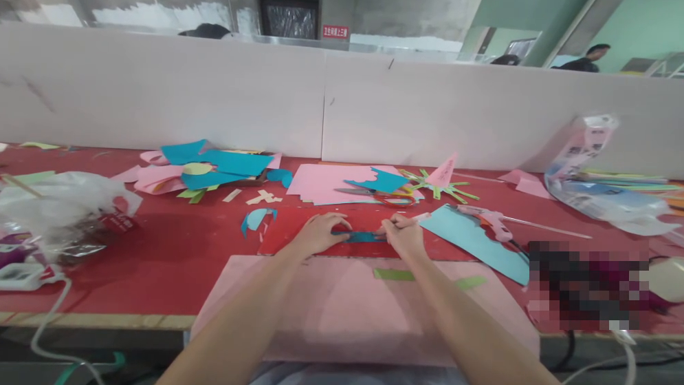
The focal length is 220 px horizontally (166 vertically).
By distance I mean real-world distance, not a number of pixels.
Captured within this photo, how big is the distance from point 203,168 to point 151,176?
0.11 m

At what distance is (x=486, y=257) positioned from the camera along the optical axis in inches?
16.77

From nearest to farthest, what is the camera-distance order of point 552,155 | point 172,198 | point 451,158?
point 172,198 < point 451,158 < point 552,155

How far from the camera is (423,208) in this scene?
0.55 meters

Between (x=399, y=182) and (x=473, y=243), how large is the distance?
269 mm

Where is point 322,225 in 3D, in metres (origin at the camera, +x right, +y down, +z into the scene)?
(-0.035, 0.078, 0.399)

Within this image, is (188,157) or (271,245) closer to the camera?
(271,245)

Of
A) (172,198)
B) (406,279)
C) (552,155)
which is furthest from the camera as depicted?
(552,155)

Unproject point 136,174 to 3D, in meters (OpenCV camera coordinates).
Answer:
(-0.518, -0.062, 0.535)

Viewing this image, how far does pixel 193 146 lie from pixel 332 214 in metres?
0.56

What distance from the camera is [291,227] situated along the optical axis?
452mm

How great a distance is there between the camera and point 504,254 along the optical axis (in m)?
0.44

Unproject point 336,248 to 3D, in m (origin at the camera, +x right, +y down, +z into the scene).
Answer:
(-0.011, 0.135, 0.412)

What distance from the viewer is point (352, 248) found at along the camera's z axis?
0.41 m

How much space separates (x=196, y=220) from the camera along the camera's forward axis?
45.5 centimetres

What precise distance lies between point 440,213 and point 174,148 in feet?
2.56

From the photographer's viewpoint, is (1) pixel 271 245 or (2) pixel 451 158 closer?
(1) pixel 271 245

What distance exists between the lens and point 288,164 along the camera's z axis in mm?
701

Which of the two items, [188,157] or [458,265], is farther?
[188,157]

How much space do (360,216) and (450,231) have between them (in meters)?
0.20

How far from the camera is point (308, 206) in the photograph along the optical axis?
519 millimetres

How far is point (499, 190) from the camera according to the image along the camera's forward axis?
26.51 inches

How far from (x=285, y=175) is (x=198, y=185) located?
219 mm
